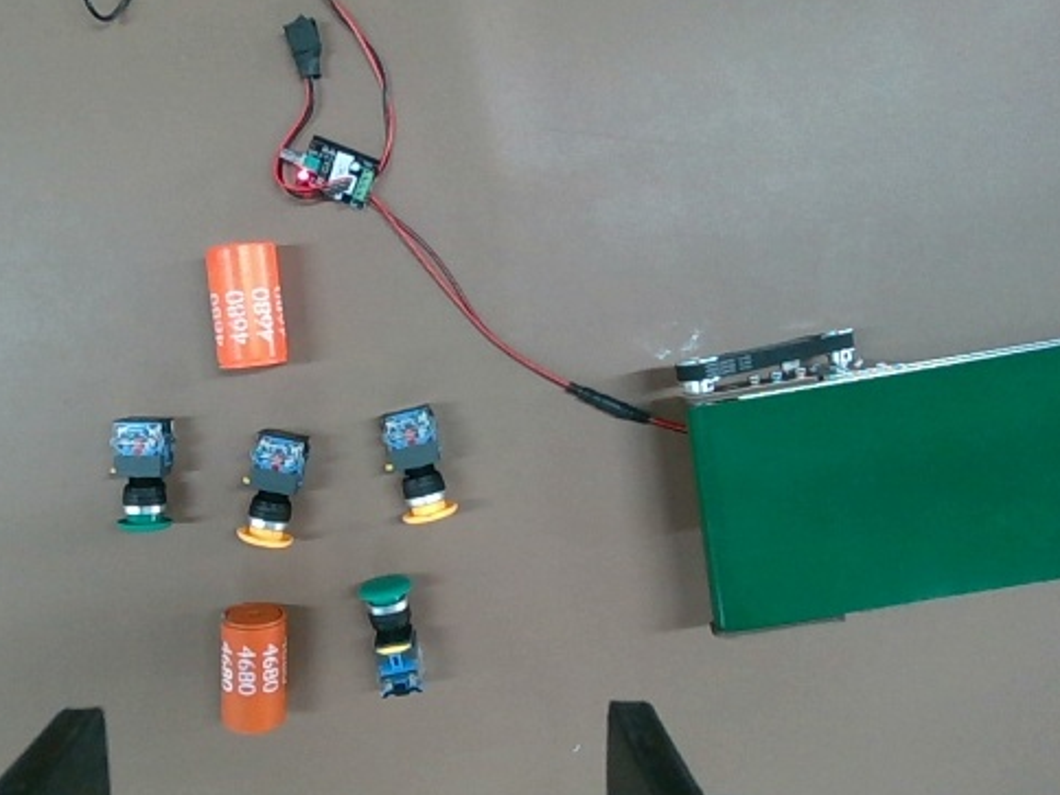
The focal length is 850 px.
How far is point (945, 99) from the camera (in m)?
0.561
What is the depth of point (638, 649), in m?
0.614
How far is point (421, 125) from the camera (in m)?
0.575
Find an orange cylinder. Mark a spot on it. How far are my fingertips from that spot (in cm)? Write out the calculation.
Where the fingertips would meet: at (363, 724), depth ~ 16.4 cm
Orange cylinder: at (246, 294), depth ~ 55.5 cm
Ahead = object depth - fingertip depth = 55.5 - 16.4 = 39.1 cm
Right of the fingertips ~ -10.1 cm
Down from the fingertips ~ -13.4 cm
Total distance = sqrt(ahead**2 + right**2 + down**2) = sqrt(39.1**2 + (-10.1)**2 + (-13.4)**2) = 42.5 cm
